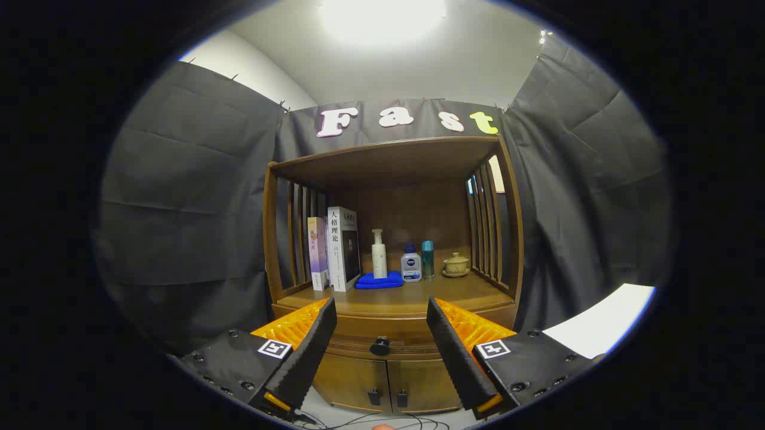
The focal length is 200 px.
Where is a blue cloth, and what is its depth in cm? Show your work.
Position in the image: (367, 282)
Edges: (357, 282), (402, 278)
Size in the image = √((402 - 357)² + (282 - 278)²) = 45 px
Physical size ≈ 12.8 cm
Depth = focal length · physical size / size in the image = 200 · 12.8 / 45 = 56.9 cm
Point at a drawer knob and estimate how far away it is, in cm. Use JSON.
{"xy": [378, 348], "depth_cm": 29.3}
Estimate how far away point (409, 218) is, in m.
0.689
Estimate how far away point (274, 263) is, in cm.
40.2
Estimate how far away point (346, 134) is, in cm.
121.9
